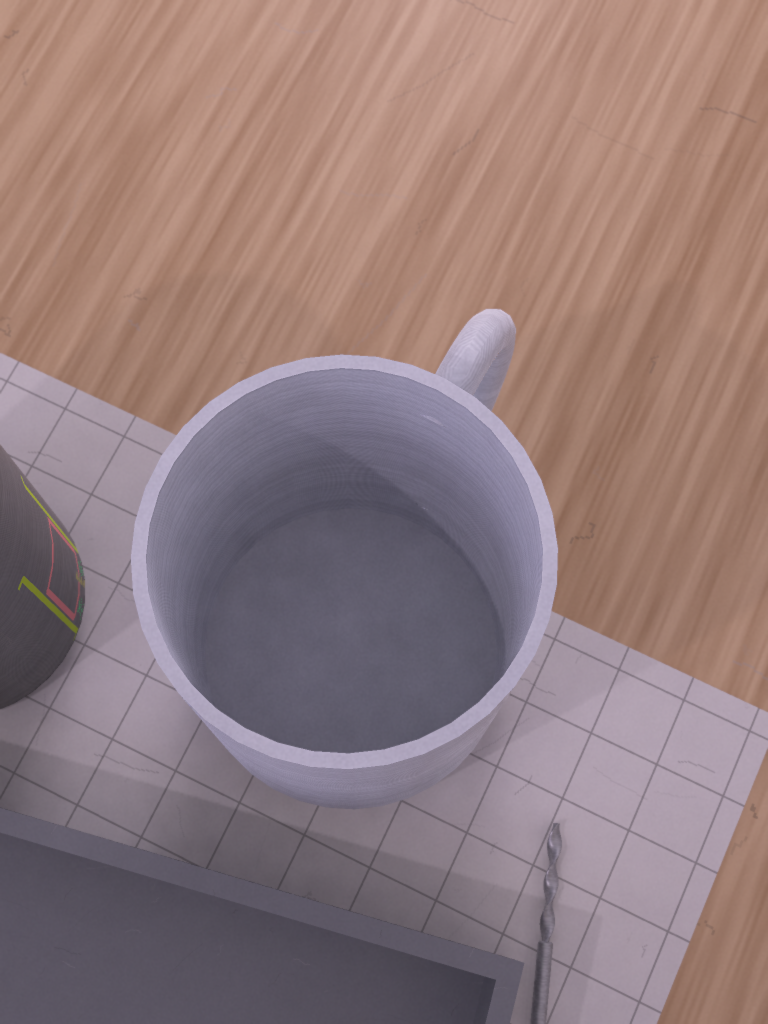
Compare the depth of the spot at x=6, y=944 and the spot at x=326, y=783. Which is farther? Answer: the spot at x=6, y=944
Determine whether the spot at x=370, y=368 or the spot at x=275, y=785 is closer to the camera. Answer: the spot at x=370, y=368
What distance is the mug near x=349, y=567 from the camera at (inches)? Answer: ~15.2 in
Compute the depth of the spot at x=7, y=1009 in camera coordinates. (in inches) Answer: ~14.0 in
